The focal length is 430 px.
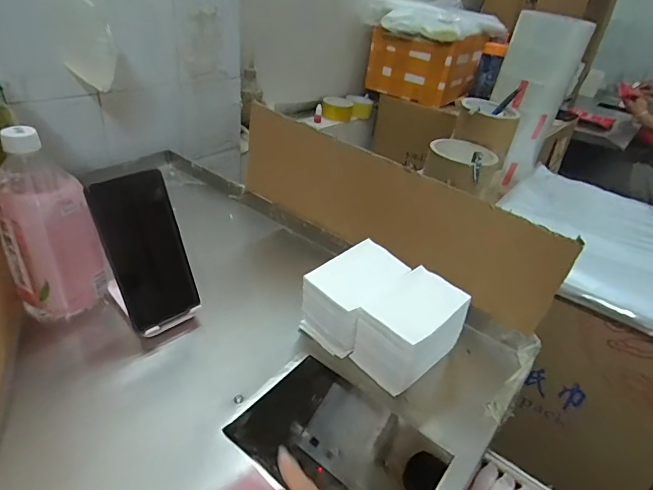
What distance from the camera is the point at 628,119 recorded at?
1.577m

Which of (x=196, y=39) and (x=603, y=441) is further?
(x=196, y=39)

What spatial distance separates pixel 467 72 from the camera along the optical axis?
4.189ft

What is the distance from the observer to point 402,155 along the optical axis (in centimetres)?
131.6

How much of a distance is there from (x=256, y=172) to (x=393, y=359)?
39.0 cm

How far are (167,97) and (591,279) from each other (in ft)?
2.400

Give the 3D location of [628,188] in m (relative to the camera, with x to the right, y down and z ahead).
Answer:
(1.009, -0.188, 1.446)

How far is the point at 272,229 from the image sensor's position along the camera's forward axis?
2.273 feet

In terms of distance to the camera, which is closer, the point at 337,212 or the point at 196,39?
the point at 337,212

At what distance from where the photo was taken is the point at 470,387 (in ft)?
1.507

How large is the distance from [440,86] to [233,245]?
0.821m

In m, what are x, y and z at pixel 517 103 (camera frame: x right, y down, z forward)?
(0.317, -0.234, 0.718)

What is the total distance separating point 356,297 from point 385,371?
0.260 ft

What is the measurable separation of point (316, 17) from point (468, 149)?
2.812ft

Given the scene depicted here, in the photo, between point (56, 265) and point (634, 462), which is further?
point (634, 462)

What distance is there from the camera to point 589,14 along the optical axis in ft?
5.558

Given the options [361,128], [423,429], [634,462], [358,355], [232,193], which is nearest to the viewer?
[423,429]

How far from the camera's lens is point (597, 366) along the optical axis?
565 mm

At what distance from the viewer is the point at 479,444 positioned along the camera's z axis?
405 millimetres

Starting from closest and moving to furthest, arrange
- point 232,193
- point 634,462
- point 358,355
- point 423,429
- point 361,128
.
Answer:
point 423,429 < point 358,355 < point 634,462 < point 232,193 < point 361,128

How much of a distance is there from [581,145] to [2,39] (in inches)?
58.93

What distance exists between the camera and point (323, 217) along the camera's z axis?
628 millimetres

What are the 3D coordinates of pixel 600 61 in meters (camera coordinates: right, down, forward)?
(1.481, -0.990, 2.335)
